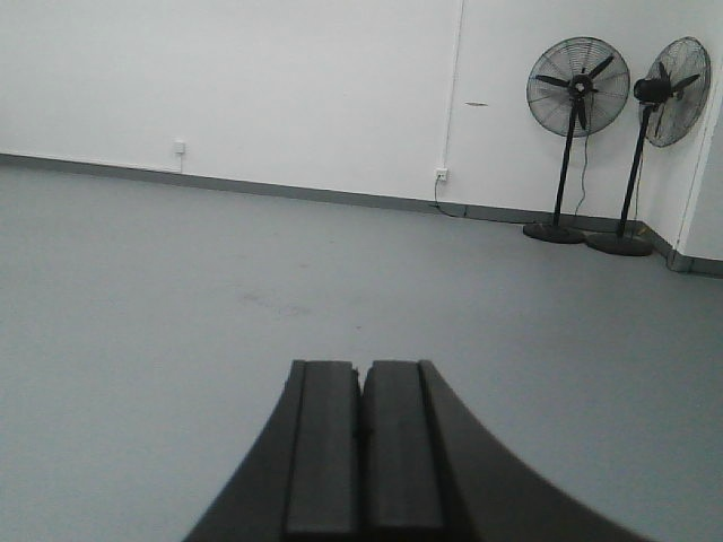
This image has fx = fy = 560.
Query: Answer this for the image: pixel (307, 288) closer to the camera than the point seen at (284, 79)? Yes or no?
Result: Yes
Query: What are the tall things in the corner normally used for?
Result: Blowing air to cool people
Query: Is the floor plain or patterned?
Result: Plain, with a few faint marks
Query: Please determine whether pixel (521, 145) is closer to the camera than pixel (539, 433). Yes or no?
Result: No
Query: is the grey skirting seen at (284, 190) more distant from the lens than pixel (619, 361)
Yes or no?
Result: Yes
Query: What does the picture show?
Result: A mostly empty room with a grey floor and white walls, two black pedestal fans in the far right corner, and dark gripper fingers in the foreground.
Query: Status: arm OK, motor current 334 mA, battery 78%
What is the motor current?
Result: 334 mA
Query: So how far away from us is pixel (468, 22) in this picture?
Result: 3.60 m
